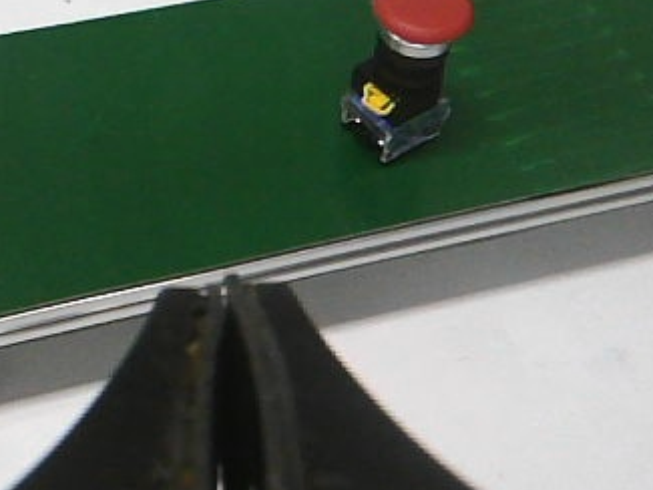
What's farther from the viewpoint: the surface at [165, 346] or the surface at [589, 157]? the surface at [589, 157]
Looking at this photo, is the surface at [252, 424] or the surface at [420, 175] farther from where the picture was taken? the surface at [420, 175]
What's the distance to the surface at [402, 282] from the camera position? around 471 mm
Determine whether the surface at [211, 211] is located at a distance greater than 880 mm from the camera. Write 1 for yes and 0 for no. 0
